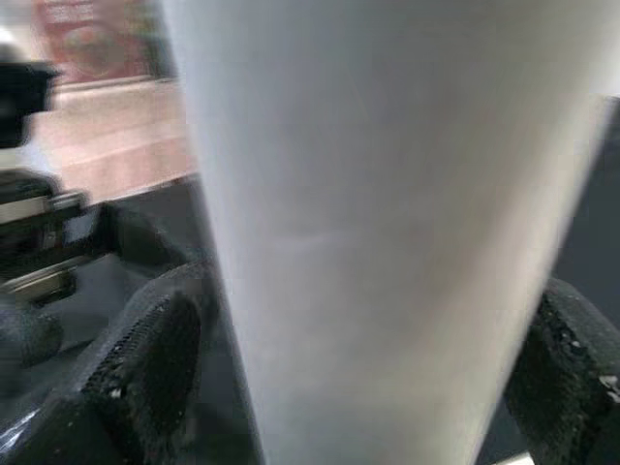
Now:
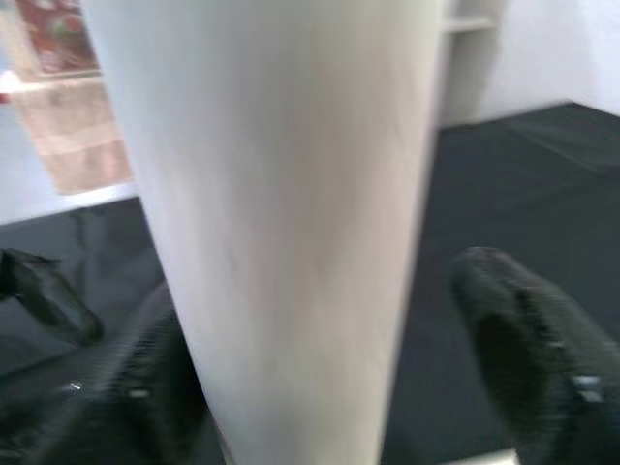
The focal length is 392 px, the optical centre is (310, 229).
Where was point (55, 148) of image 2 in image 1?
[70, 159]
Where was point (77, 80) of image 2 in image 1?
[91, 91]
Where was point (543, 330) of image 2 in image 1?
on the gripper
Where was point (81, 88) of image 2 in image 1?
[96, 98]
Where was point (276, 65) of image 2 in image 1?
out of view
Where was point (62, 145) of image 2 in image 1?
[76, 156]
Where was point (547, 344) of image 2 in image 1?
on the gripper
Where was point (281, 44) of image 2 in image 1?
out of view
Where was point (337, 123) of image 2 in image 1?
out of view
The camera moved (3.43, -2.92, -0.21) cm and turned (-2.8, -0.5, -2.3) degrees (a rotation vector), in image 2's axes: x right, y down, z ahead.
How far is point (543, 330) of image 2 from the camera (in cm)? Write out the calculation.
In image 1: it moves with the camera, so can't triangulate
Estimated depth ≈ 6.4 cm
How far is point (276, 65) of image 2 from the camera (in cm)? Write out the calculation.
In image 1: out of view, so can't triangulate
Estimated depth ≈ 4.1 cm
